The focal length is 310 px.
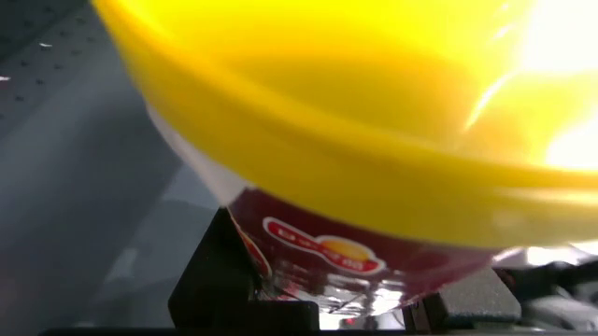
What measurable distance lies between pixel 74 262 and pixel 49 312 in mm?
34

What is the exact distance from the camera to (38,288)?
0.704ft

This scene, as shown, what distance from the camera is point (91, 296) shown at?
218mm

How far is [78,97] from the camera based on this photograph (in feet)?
0.969

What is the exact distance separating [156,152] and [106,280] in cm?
11.7

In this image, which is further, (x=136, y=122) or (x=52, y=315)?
(x=136, y=122)

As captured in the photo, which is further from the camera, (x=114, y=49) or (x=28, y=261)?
(x=114, y=49)

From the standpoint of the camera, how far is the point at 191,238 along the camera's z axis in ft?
0.834

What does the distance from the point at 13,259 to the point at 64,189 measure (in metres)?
0.061

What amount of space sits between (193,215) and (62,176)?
11.6 centimetres

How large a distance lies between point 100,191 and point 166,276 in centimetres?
9.5

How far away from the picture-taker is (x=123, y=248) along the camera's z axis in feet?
0.783

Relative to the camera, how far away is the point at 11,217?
0.233 metres

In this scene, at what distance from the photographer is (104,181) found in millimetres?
263

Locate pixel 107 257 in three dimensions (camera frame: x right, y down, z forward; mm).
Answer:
(-149, 66, 233)

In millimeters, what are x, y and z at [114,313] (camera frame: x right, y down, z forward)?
(-134, 102, 216)

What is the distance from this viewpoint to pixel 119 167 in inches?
10.70

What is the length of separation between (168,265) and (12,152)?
17.0 centimetres

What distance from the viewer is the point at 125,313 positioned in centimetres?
21.8

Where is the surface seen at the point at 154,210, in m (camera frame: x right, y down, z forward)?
(-0.125, 0.033, 0.259)

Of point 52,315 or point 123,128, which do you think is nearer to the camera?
point 52,315
